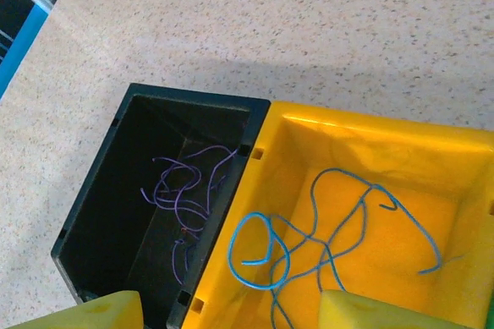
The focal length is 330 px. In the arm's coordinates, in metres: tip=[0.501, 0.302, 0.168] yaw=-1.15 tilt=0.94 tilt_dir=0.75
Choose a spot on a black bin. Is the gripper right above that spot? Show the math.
Black bin: pixel (92, 223)
Going straight down, the gripper lands at: (318, 318)
Gap right in the image ~ -0.148 m
Gap up in the image ~ 0.066 m
Image right, in the arm's axes = (cos(yaw), sin(yaw)) = (cos(-1.15), sin(-1.15)) = (0.408, -0.913)
Image up, in the arm's axes = (-sin(yaw), cos(yaw)) = (0.913, 0.408)
Move = gap right * image right + gap up * image up = -0.148 * (0.408, -0.913) + 0.066 * (0.913, 0.408) = (0.000, 0.162) m
Target = tip + move = (0.501, 0.302) + (0.000, 0.162) = (0.501, 0.464) m
Length of the move = sqrt(0.000**2 + 0.162**2) = 0.162 m
Lined up (within 0.02 m)? 0.162 >= 0.02, so no
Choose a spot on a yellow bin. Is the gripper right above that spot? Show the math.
Yellow bin: pixel (291, 134)
Going straight down, the gripper lands at: (318, 318)
Gap right in the image ~ 0.006 m, after correcting for the viewing angle (in raw pixels, the point is left of the landing spot)
Gap up in the image ~ 0.104 m
Image right, in the arm's axes = (cos(yaw), sin(yaw)) = (cos(-1.15), sin(-1.15)) = (0.408, -0.913)
Image up, in the arm's axes = (-sin(yaw), cos(yaw)) = (0.913, 0.408)
Move = gap right * image right + gap up * image up = 0.006 * (0.408, -0.913) + 0.104 * (0.913, 0.408) = (0.097, 0.037) m
Target = tip + move = (0.501, 0.302) + (0.097, 0.037) = (0.598, 0.339) m
Length of the move = sqrt(0.097**2 + 0.037**2) = 0.104 m
Lined up (within 0.02 m)? 0.104 >= 0.02, so no
